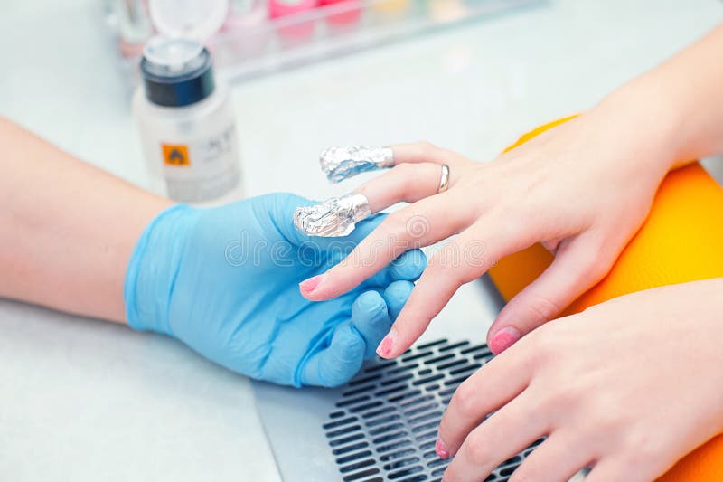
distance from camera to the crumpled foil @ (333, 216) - 57.8 cm.
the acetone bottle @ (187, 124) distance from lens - 66.4 cm.
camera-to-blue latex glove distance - 61.2 cm.
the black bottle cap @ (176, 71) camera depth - 64.7 cm.
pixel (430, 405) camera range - 60.6 cm.
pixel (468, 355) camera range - 63.5 cm.
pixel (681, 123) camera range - 62.2 cm.
